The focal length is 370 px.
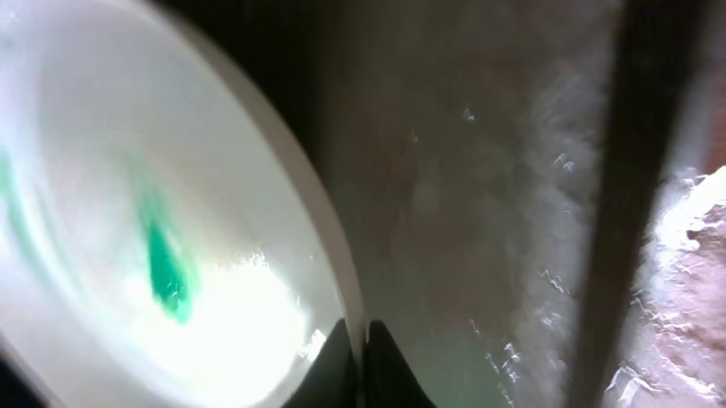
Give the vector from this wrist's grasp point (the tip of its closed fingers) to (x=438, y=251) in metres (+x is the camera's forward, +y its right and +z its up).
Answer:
(0.031, 0.027, 0.018)

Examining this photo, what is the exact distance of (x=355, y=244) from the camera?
13.3 cm

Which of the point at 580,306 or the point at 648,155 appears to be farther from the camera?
the point at 580,306

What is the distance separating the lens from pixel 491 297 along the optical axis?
13.1 centimetres

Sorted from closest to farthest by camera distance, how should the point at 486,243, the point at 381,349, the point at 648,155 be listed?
the point at 381,349 → the point at 648,155 → the point at 486,243

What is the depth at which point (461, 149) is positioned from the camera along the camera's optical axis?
10.8 cm

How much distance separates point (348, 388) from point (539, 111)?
8.4 centimetres

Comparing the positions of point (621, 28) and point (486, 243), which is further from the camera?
point (486, 243)

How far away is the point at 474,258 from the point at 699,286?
0.067m

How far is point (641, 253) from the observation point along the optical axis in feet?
0.364

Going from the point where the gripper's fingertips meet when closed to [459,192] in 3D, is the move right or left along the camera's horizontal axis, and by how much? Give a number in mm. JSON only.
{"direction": "right", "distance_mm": 31}

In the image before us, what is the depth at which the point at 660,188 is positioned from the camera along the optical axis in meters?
0.101

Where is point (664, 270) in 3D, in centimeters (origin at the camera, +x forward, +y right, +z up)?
(11.2, 9.4, -2.1)

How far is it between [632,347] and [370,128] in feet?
0.391

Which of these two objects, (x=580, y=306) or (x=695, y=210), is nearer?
(x=695, y=210)

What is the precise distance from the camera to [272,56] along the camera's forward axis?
0.108m

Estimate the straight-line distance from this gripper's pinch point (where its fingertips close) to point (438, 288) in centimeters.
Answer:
4.9

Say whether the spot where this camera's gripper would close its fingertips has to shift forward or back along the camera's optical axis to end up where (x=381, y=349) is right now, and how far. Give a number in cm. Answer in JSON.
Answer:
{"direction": "back", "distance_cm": 2.1}

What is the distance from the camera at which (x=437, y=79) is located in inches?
3.96

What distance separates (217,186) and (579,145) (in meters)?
0.102

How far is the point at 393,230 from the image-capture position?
0.415ft

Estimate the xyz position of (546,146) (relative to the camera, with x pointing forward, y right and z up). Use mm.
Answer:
(103, 52, 16)

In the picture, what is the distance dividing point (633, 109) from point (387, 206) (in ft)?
0.237

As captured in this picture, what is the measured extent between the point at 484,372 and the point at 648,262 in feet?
0.240

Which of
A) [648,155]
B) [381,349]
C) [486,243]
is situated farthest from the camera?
[486,243]

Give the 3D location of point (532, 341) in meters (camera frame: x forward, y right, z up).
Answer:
(0.136, 0.064, -0.052)

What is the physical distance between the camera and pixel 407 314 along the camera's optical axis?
0.143 meters
